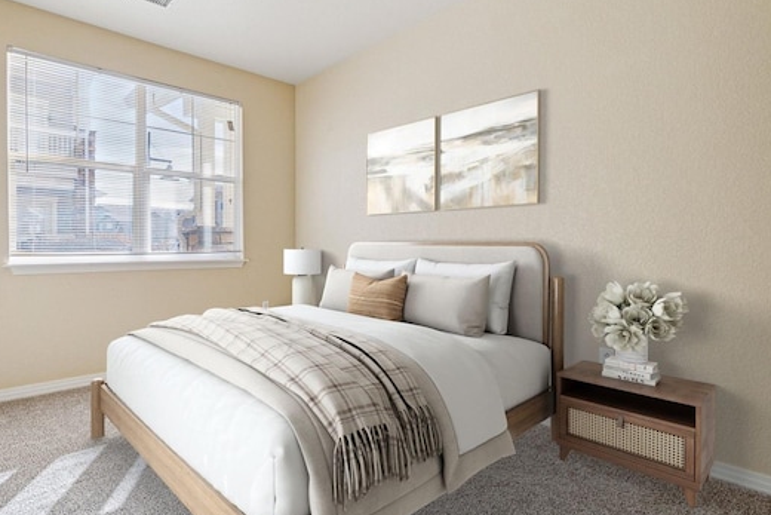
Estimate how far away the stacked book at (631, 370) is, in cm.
208.0
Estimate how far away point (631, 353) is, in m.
2.098
